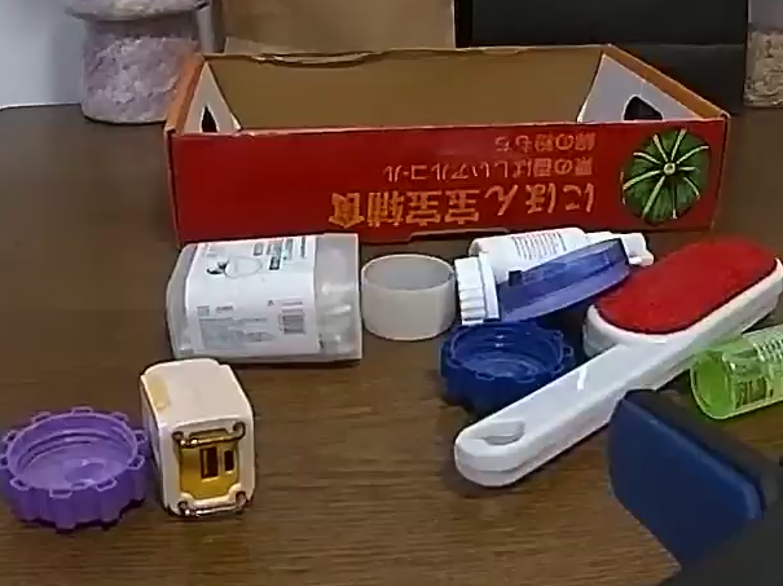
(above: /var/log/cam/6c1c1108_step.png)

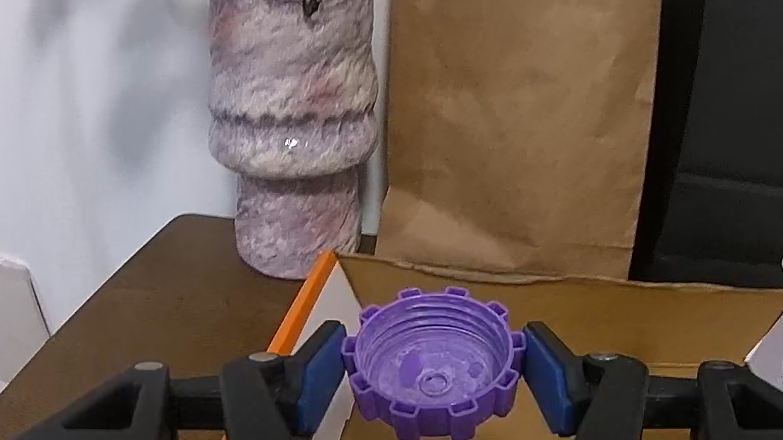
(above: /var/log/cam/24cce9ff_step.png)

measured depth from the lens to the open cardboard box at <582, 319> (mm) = 329
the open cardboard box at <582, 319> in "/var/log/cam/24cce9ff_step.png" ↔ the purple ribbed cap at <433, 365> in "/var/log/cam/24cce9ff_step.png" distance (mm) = 211
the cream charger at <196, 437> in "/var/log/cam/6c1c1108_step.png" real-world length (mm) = 58
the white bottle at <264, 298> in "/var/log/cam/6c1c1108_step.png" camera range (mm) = 403
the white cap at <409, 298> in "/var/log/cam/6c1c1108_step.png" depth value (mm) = 431
